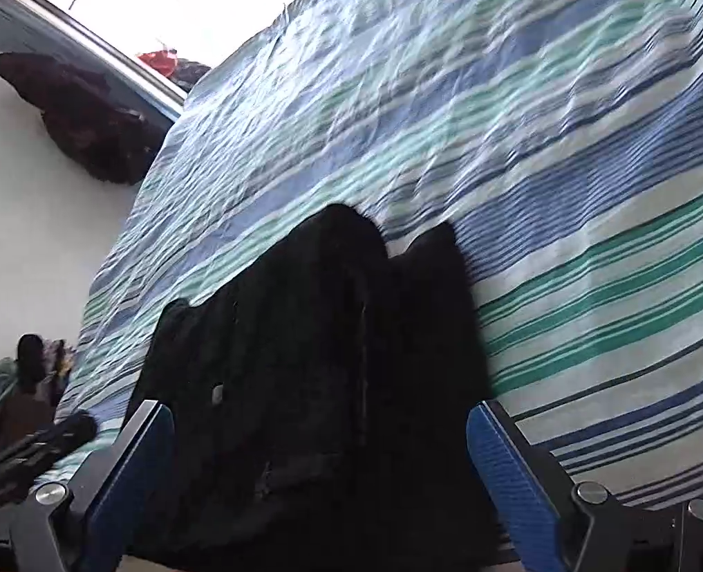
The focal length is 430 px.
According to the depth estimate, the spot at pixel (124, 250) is 93.1 centimeters from the camera.
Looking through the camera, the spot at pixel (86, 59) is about 221.9 centimeters away.
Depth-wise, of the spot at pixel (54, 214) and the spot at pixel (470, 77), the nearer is the spot at pixel (470, 77).
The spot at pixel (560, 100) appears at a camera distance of 23.5 centimeters.
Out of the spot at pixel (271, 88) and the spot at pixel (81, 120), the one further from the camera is the spot at pixel (81, 120).
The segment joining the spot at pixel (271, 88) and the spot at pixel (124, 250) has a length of 51.7 centimeters.
